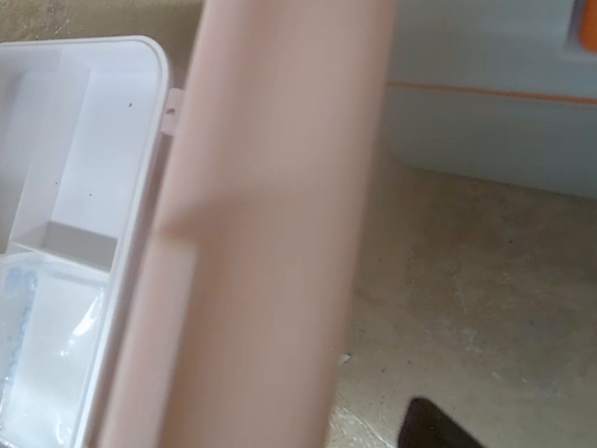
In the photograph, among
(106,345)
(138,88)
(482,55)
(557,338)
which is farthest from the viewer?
(557,338)

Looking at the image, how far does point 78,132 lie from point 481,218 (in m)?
0.224

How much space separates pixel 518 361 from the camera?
27.9 centimetres

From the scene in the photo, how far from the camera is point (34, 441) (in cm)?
22.0

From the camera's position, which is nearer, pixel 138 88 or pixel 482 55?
pixel 482 55

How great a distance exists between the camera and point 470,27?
15.2 cm

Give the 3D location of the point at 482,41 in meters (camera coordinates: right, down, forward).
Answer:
(0.050, -0.050, 0.153)

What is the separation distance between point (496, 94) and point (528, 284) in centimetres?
13.6

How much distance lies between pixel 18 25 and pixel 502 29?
481mm

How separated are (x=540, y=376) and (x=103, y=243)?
215mm

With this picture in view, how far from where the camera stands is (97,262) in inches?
9.01

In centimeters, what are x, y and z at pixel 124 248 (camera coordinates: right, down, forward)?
(-7.5, 1.1, 19.8)

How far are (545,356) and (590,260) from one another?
4.7 centimetres

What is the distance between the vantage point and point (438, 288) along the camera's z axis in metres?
0.293

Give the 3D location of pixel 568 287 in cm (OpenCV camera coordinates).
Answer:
(12.0, 2.5, 27.9)

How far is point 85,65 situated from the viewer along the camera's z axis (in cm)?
24.5

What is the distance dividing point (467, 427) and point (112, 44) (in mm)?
251

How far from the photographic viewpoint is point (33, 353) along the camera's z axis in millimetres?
229

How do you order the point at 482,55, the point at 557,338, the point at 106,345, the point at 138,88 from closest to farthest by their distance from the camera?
the point at 482,55, the point at 106,345, the point at 138,88, the point at 557,338

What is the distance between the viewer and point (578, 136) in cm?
20.0

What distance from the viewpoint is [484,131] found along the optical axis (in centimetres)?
21.4

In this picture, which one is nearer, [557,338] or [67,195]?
[67,195]
